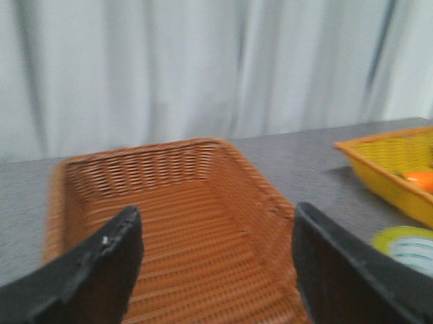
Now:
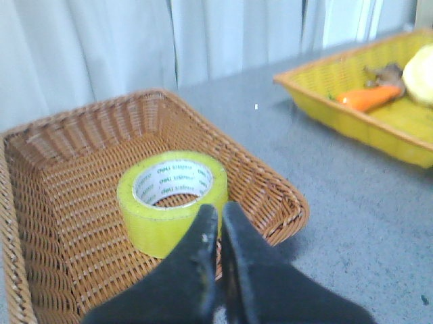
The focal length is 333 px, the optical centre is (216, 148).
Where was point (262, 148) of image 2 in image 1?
hidden
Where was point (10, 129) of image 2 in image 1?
[72, 157]
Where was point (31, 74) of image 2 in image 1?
[100, 108]
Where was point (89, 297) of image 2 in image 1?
out of view
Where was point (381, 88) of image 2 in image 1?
out of view
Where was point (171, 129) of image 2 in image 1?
[222, 181]
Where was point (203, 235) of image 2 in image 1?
on the gripper
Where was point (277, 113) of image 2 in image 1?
[333, 181]
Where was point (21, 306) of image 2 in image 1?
out of view
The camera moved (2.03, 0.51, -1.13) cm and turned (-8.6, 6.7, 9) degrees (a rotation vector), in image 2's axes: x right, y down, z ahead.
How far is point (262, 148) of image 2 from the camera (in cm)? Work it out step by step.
Same point in image 1: hidden, so can't triangulate
Depth by eye ≈ 49.2 cm
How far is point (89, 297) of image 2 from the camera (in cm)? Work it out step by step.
Same point in image 1: out of view, so can't triangulate
Depth by eye ≈ 28.7 cm
